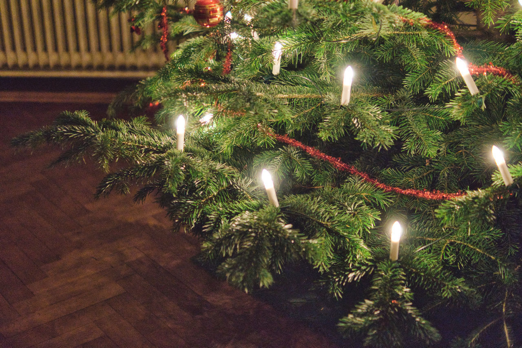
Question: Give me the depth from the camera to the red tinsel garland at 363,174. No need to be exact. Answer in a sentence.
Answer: In this image, the depth of the red tinsel garland at 363,174 is roughly 1.9 metres.

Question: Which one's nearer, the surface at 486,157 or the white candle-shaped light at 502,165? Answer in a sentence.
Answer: Looking at the surface at 486,157 and the white candle-shaped light at 502,165, the camera sits closer to the white candle-shaped light at 502,165.

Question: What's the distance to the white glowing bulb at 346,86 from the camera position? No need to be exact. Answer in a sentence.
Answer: The estimated depth of the white glowing bulb at 346,86 from the camera is 1.7 metres.

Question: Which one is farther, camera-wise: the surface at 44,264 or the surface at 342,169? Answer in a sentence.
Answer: Between the surface at 44,264 and the surface at 342,169, the object deeper in the scene is the surface at 44,264.

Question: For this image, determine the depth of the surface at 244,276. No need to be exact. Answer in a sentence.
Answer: The z-distance from the camera to the surface at 244,276 is 1.5 metres.

